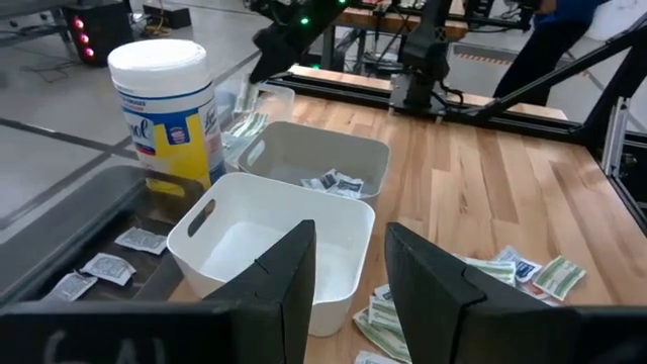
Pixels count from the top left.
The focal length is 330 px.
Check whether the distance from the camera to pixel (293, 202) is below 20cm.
no
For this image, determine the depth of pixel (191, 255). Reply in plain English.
Roughly 36.4cm.
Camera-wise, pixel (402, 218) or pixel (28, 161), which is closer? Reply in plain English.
Closer: pixel (402, 218)
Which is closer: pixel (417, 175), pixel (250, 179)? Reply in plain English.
pixel (250, 179)
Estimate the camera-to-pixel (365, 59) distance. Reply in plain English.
Its depth is about 283.3cm.
